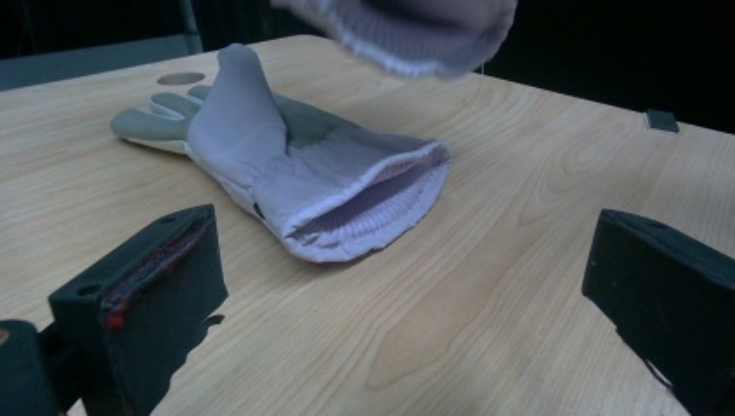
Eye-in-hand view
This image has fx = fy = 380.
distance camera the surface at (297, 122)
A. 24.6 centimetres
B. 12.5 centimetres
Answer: A.
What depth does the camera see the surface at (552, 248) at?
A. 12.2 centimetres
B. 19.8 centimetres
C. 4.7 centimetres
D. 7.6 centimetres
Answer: B.
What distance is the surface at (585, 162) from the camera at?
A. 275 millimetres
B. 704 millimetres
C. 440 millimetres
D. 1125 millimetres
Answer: A.
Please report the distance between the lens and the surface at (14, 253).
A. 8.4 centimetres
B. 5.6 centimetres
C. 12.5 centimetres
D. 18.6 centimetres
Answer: D.
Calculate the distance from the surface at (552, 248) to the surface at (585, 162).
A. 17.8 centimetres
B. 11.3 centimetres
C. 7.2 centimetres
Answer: B.
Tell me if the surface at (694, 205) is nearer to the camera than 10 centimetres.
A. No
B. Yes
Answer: A.
